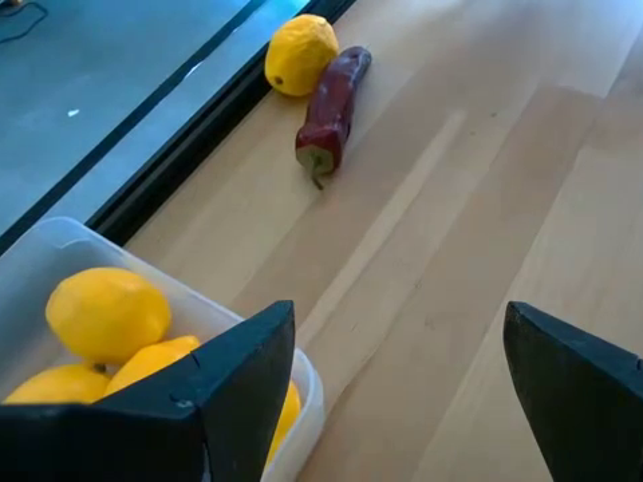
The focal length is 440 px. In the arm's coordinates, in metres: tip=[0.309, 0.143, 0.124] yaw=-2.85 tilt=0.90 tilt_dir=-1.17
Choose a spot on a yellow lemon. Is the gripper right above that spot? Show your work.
Yellow lemon: pixel (70, 383)
Where the gripper would land: (421, 416)
Error right in the image ≈ -0.170 m
Error up in the image ≈ 0.011 m
Image right, in the arm's axes = (cos(yaw), sin(yaw)) = (cos(-2.85), sin(-2.85)) = (-0.958, -0.287)
Image up, in the arm's axes = (-sin(yaw), cos(yaw)) = (0.287, -0.958)
Move = error right × image right + error up × image up = -0.170 × (-0.958, -0.287) + 0.011 × (0.287, -0.958) = (0.166, 0.038) m
New position = tip + move = (0.309, 0.143) + (0.166, 0.038) = (0.475, 0.181) m
Length of the move = √(0.166² + 0.038²) = 0.170 m
Lined up (within 0.02 m)? 0.170 ≥ 0.02, so no
